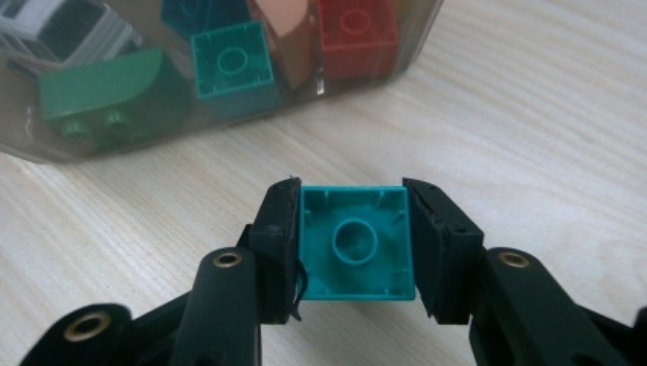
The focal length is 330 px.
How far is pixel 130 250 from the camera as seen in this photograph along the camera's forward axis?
139 mm

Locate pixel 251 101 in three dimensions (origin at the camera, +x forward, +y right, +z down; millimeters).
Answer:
(141, -30, -34)

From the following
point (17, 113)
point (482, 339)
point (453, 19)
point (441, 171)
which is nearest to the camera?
point (482, 339)

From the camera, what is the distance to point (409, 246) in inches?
3.49

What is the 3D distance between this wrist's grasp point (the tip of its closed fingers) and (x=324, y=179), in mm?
35

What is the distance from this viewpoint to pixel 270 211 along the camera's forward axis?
0.083 metres

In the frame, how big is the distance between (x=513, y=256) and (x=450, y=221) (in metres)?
0.014

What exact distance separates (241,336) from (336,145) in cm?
11.0

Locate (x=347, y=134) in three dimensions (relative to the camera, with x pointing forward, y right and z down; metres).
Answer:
(0.153, 0.011, -0.022)

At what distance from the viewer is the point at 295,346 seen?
123mm

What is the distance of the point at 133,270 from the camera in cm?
13.6

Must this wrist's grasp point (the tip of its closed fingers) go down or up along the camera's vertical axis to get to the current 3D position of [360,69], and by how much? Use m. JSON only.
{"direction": "up", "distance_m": 0.054}

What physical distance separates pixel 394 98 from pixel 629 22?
12.9cm

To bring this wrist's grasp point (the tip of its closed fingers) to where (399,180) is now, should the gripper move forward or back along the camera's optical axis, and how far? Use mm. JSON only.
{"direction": "forward", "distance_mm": 32}

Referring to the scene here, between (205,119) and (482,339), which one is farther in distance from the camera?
(205,119)

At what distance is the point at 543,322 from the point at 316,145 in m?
0.114

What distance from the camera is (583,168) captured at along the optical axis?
142mm

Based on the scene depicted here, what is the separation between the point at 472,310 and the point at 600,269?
9.1cm

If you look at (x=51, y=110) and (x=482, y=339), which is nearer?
(x=482, y=339)

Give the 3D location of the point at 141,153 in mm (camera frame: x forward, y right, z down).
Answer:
(155, -85, -14)

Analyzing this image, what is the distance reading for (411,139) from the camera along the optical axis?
151mm

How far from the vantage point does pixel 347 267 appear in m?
0.090

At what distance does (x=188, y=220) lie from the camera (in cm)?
14.2

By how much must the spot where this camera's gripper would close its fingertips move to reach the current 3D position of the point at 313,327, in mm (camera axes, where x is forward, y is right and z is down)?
(12, -12, 48)

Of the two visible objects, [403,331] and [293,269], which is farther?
[403,331]

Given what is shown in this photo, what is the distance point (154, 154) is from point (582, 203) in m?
0.188

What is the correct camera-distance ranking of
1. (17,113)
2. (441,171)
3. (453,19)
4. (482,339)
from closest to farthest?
(482,339) → (17,113) → (441,171) → (453,19)
